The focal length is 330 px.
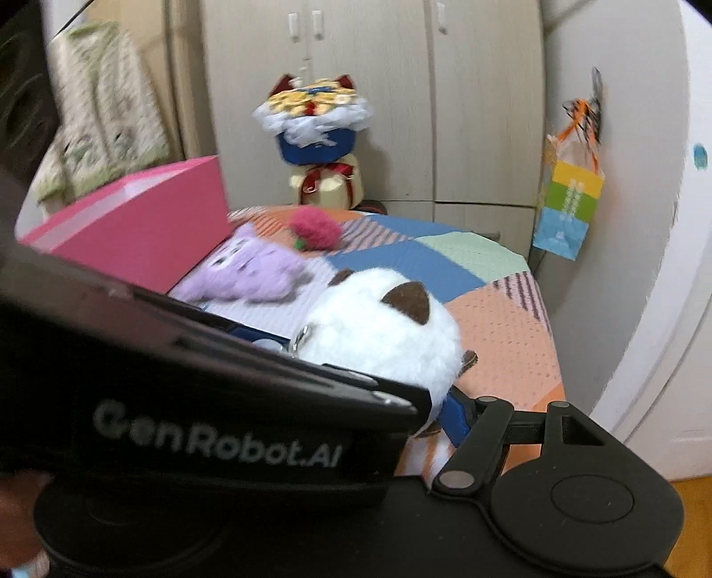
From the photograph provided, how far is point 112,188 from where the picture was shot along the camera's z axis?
39.1 cm

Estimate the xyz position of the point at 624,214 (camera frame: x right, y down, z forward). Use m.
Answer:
(0.486, -0.173, 0.440)

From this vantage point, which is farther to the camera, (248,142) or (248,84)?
(248,142)

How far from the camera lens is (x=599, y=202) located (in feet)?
1.745

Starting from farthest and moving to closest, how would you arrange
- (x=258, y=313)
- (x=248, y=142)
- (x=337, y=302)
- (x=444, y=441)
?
(x=248, y=142), (x=258, y=313), (x=444, y=441), (x=337, y=302)

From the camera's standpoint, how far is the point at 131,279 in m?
0.259

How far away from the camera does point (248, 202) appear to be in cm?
106.2

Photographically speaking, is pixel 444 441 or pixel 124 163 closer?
pixel 444 441

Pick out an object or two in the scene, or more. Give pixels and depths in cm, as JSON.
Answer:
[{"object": "purple plush animal", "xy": [254, 268], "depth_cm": 26.4}, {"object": "pink box", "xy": [147, 222], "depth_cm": 27.2}]

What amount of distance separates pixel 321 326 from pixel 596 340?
2.194ft

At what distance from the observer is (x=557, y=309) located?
0.803 metres

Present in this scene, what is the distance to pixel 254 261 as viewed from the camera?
269 millimetres

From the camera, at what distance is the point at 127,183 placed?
16.16 inches

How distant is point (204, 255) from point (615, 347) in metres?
0.683

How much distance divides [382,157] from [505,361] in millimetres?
872

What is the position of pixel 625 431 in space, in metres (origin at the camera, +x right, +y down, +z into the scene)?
(0.579, 0.261, 0.502)

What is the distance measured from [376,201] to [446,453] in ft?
2.992

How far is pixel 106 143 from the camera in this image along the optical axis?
2.558 ft
